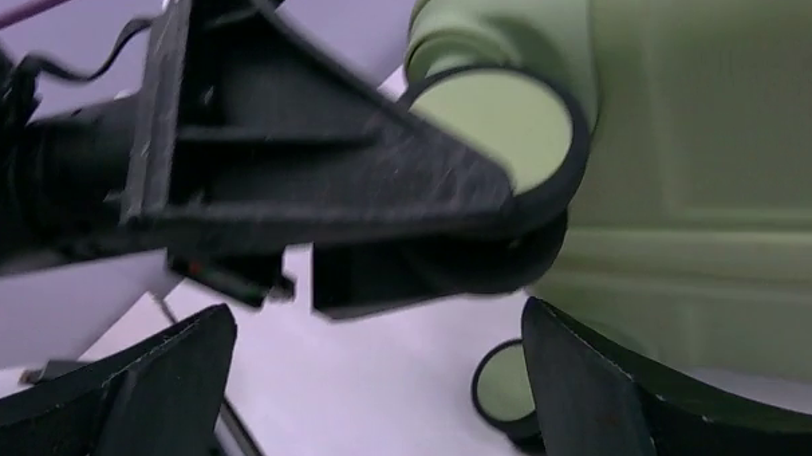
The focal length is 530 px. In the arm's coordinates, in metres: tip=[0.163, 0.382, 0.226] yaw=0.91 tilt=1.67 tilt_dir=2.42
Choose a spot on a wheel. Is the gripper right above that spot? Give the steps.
Wheel: pixel (504, 403)
Going straight down, the gripper lands at: (376, 315)
Gap right in the image ~ -0.020 m (as if seen from straight overhead; perspective puts the point's pixel right of the landing spot)
Gap up in the image ~ 0.077 m (as if seen from straight overhead; perspective puts the point's pixel below the landing spot)
Image right, in the arm's axes = (cos(yaw), sin(yaw)) = (cos(0.91), sin(0.91)) = (0.614, 0.790)
Image up, in the arm's axes = (-sin(yaw), cos(yaw)) = (-0.790, 0.614)
Move = gap right * image right + gap up * image up = -0.020 * (0.614, 0.790) + 0.077 * (-0.790, 0.614) = (-0.073, 0.031) m
New position = tip + move = (0.163, 0.382) + (-0.073, 0.031) = (0.090, 0.413) m
Length of the move = sqrt((-0.073)**2 + 0.031**2) = 0.079 m
Lined up (within 0.02 m)? 0.079 >= 0.02, so no
